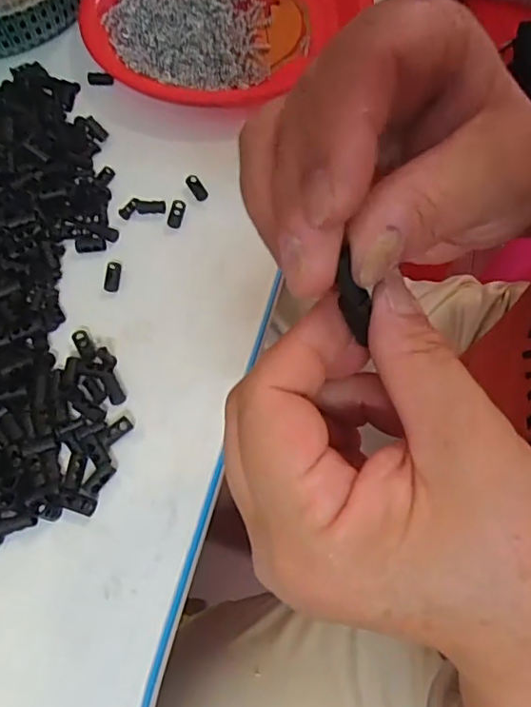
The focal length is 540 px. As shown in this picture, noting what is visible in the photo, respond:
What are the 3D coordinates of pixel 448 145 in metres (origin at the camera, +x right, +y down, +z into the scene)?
(0.049, -0.055, 0.139)

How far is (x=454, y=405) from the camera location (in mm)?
129

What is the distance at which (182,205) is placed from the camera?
1.223 ft

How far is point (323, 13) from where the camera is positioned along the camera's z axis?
474 millimetres

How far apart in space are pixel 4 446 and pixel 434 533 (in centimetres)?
25.9

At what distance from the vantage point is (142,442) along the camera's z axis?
0.306 meters

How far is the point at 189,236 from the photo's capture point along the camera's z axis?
365 millimetres

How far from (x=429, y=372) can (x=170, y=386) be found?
213mm

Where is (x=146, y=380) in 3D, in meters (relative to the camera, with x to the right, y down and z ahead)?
(-0.070, 0.016, 0.326)

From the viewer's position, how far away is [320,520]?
122mm

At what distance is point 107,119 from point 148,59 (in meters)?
0.058

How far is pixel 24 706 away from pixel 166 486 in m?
0.113

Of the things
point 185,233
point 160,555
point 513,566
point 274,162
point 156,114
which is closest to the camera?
point 513,566

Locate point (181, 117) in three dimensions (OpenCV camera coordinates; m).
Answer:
(-0.062, -0.177, 0.404)

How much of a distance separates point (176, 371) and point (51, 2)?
331 mm

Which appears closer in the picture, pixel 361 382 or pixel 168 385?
pixel 361 382

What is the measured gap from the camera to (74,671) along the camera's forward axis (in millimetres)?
266

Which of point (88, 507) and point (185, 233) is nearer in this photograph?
point (88, 507)

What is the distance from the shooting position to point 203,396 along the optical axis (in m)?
0.321

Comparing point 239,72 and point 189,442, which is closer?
point 189,442

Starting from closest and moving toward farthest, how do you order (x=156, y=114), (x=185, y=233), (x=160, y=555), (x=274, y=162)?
(x=274, y=162), (x=160, y=555), (x=185, y=233), (x=156, y=114)

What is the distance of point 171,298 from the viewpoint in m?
0.350

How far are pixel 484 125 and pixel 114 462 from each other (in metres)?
0.245
